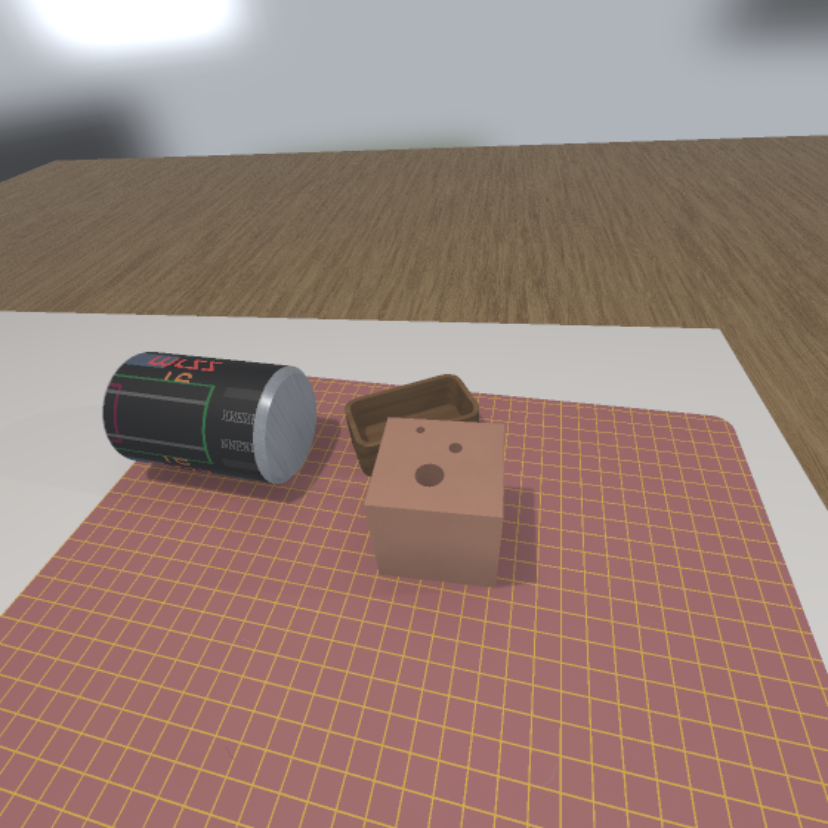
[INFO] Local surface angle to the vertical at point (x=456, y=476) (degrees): 90 deg
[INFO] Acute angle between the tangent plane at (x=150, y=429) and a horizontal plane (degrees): 64 deg
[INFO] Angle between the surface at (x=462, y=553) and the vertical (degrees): 0 deg
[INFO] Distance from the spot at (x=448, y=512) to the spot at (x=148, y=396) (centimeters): 19 centimetres
